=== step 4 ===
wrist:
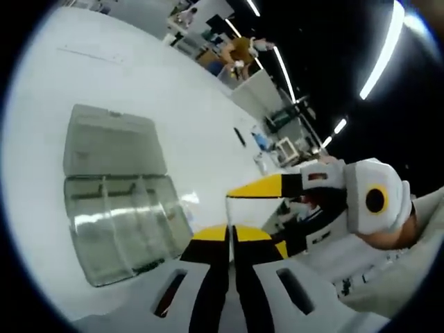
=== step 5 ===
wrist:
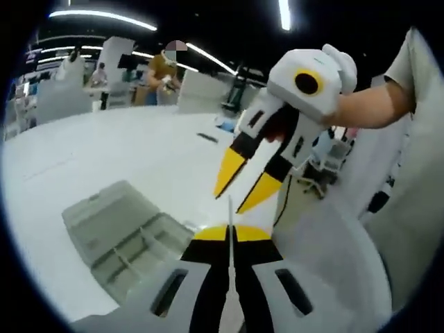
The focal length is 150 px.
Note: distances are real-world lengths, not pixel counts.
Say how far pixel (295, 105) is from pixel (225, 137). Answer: 715 millimetres
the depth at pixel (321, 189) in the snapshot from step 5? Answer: 2555 millimetres
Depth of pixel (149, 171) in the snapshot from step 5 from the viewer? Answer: 365 millimetres
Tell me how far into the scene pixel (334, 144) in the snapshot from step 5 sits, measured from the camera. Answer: 2253 millimetres
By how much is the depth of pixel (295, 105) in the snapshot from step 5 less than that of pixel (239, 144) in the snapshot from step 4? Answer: 550 millimetres
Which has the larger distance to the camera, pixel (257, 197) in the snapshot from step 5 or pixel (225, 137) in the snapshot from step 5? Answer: pixel (225, 137) in the snapshot from step 5
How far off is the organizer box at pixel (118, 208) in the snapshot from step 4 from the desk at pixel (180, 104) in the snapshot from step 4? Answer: 391 millimetres
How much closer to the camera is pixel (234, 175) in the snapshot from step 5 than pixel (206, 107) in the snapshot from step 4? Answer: 475 millimetres
